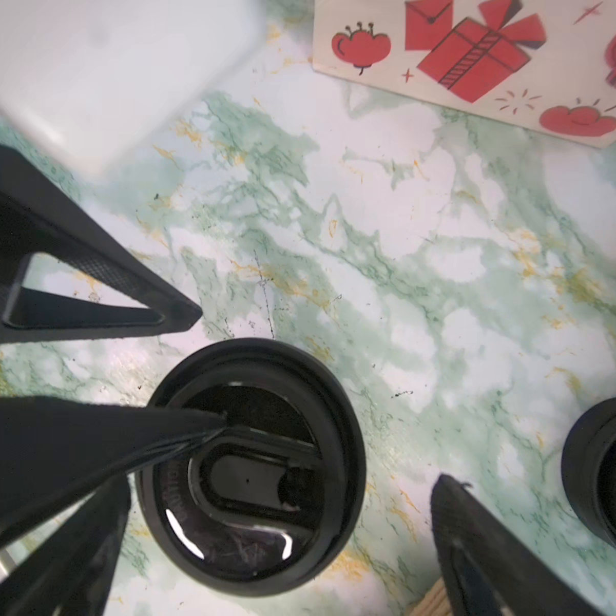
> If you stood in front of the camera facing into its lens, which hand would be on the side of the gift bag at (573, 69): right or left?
Left
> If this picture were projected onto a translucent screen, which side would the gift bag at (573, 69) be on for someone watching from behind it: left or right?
Left
